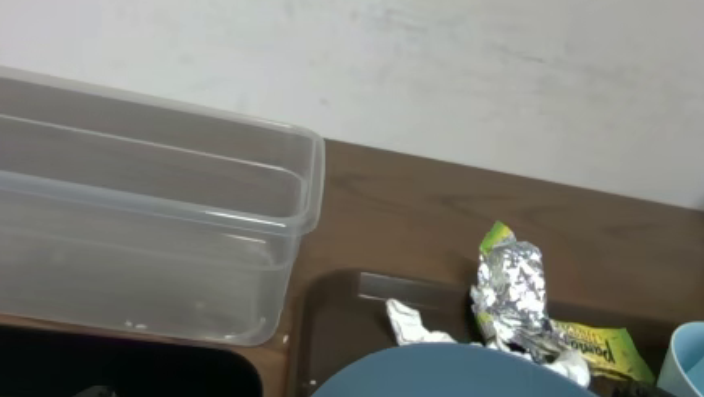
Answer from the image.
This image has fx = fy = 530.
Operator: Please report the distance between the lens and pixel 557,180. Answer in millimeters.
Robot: About 658 mm from the camera.
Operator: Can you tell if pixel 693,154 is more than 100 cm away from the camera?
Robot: No.
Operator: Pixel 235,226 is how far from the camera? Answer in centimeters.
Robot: Roughly 26.4 cm.
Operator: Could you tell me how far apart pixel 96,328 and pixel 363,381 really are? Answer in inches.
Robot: They're about 6.4 in apart.
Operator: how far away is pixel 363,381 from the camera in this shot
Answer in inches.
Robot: That's 10.4 in.
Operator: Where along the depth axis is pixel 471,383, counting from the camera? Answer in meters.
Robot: I'd say 0.284 m.
